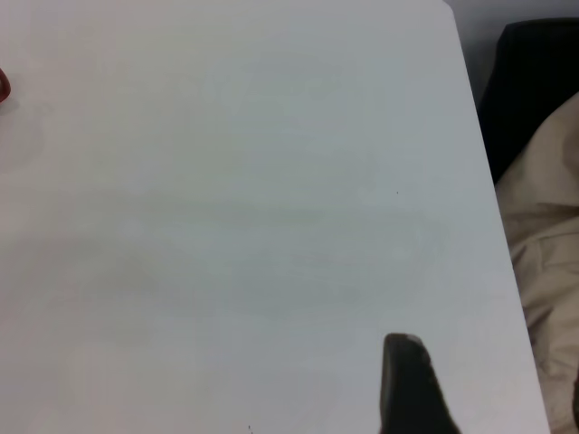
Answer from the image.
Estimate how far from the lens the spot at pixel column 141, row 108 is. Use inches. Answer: 23.1 inches
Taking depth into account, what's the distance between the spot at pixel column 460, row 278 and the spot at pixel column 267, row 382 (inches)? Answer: 8.1 inches
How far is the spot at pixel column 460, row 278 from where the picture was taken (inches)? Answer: 20.5 inches
